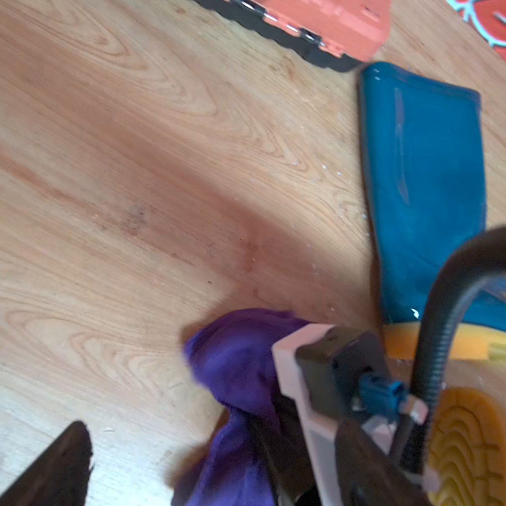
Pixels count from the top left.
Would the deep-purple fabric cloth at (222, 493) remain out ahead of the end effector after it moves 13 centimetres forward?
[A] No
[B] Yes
A
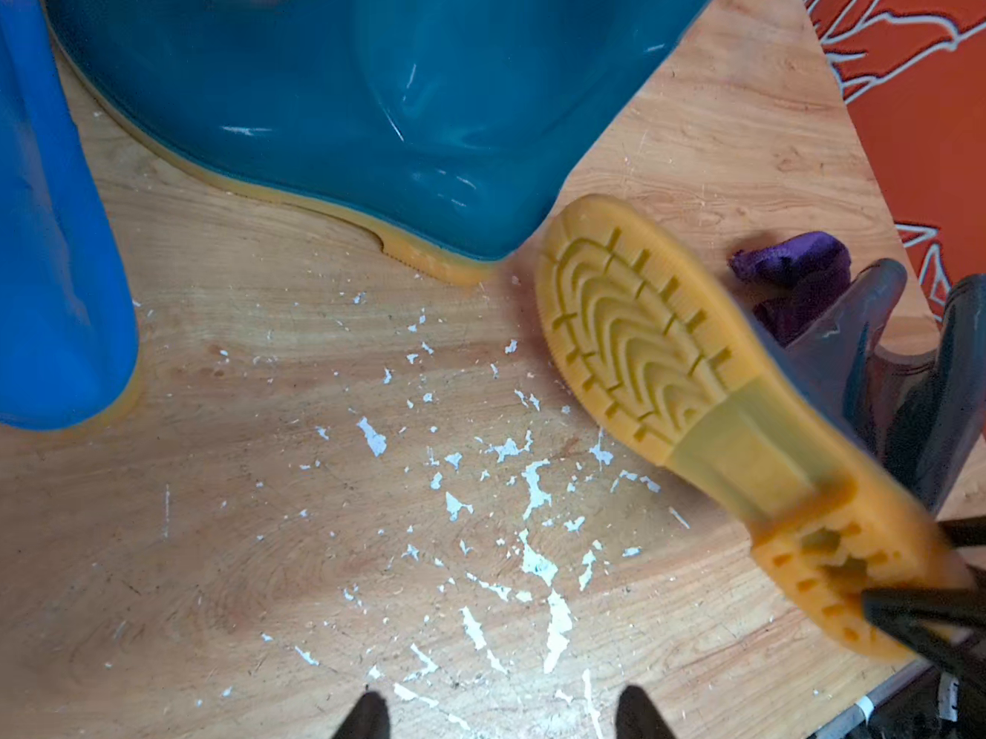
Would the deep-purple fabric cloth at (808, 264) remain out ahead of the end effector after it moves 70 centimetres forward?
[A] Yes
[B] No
B
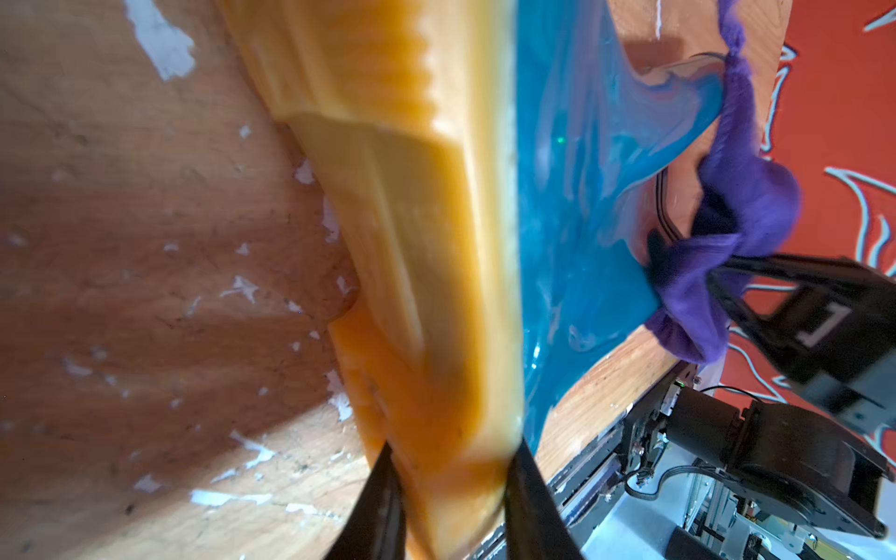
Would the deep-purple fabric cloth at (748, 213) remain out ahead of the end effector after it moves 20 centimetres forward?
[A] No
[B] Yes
A
